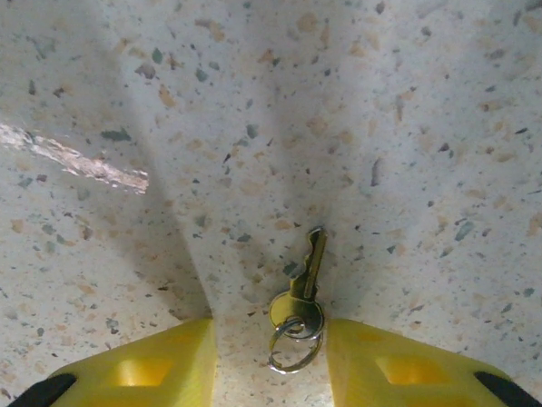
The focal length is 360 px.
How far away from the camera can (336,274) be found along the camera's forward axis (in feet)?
0.287

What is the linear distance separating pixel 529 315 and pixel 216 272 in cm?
8.4

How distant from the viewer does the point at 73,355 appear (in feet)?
0.317

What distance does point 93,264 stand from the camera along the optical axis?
0.277 feet

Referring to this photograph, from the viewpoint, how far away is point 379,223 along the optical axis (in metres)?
0.082

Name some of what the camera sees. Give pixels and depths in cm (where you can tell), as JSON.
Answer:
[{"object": "wire ring", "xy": [292, 348]}, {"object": "key", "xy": [309, 275], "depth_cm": 8.6}]

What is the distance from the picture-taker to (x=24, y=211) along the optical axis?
78 mm

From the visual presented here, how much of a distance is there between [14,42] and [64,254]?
46 mm

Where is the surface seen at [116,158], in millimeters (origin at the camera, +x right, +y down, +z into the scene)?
(-32, -9, 74)

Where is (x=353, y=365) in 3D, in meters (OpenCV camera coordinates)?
(0.016, 0.031, 0.068)

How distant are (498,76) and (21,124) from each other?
0.313 ft

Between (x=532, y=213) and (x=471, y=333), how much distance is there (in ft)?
0.120

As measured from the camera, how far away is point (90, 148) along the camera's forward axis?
73 mm

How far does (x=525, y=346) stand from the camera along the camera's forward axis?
0.099 m

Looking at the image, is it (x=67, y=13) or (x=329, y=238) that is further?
(x=329, y=238)

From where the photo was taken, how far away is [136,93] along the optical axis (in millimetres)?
69
